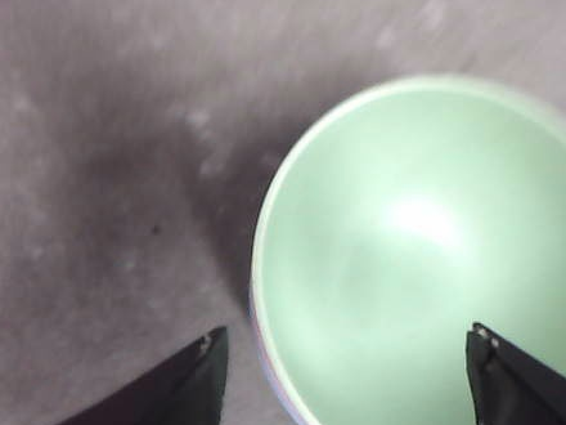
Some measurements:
### The green bowl at (440, 205) within 8.2 cm of the fingers' ends? Write 1 for yes and 0 for no.
0

